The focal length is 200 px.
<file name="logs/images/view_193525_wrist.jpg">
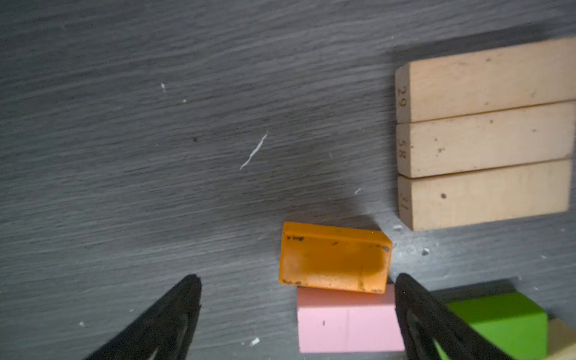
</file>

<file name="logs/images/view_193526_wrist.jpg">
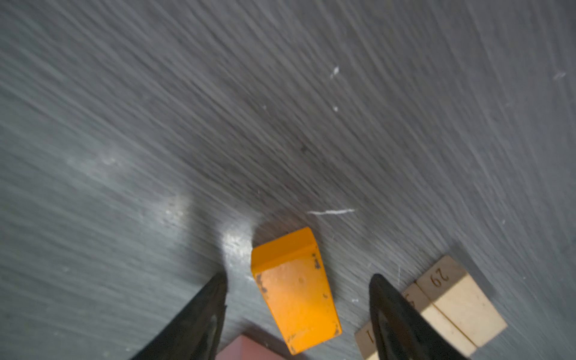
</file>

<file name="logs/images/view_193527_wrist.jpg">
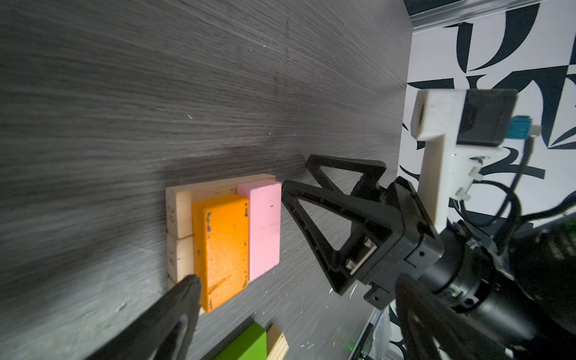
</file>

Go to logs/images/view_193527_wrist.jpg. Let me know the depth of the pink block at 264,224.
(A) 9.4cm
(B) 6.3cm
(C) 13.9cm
C
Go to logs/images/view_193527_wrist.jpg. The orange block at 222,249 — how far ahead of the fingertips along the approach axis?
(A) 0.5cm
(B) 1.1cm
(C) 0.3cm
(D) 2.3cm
D
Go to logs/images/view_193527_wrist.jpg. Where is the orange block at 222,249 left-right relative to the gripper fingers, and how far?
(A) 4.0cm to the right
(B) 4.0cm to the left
B
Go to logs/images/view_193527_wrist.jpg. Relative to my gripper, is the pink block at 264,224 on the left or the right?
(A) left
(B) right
A
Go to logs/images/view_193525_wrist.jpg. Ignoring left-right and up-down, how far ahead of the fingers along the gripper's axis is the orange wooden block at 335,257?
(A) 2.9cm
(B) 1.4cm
B
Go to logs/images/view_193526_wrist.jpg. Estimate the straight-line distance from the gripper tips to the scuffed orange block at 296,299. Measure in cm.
0.5cm.
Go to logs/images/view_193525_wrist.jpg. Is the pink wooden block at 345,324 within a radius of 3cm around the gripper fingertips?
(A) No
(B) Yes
A
